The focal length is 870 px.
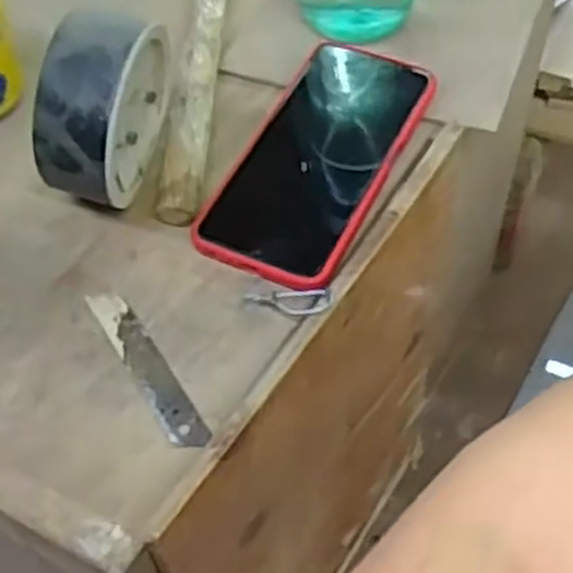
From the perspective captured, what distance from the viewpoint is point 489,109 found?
49.9 centimetres

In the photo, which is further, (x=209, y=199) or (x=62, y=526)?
(x=209, y=199)

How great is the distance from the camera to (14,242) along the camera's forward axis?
18.31 inches

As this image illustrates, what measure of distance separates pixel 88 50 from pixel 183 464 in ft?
0.647

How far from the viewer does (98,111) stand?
0.418 m

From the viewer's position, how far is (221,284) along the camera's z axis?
0.448 meters

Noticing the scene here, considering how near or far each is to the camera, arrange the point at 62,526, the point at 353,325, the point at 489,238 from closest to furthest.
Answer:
the point at 62,526 → the point at 353,325 → the point at 489,238

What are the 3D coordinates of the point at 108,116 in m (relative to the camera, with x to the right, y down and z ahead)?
(-0.083, -0.079, 0.420)

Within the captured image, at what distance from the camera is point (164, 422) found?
0.405 metres

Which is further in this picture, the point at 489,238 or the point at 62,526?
the point at 489,238

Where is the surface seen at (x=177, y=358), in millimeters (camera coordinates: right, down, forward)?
(-53, 35, 423)

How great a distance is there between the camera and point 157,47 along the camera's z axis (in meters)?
0.472

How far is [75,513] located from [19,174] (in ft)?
0.687

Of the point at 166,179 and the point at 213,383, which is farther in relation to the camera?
the point at 166,179

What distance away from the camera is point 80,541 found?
0.368 meters

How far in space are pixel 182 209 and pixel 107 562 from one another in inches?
7.40

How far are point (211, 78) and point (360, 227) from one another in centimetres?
14.1

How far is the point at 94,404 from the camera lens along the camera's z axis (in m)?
0.411

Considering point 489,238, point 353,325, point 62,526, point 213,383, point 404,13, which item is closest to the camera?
point 62,526

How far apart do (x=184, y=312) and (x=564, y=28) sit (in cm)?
47.7

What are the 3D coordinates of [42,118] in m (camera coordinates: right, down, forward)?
(-0.114, -0.078, 0.422)

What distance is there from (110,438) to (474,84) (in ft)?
0.948

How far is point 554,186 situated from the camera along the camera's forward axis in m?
0.951
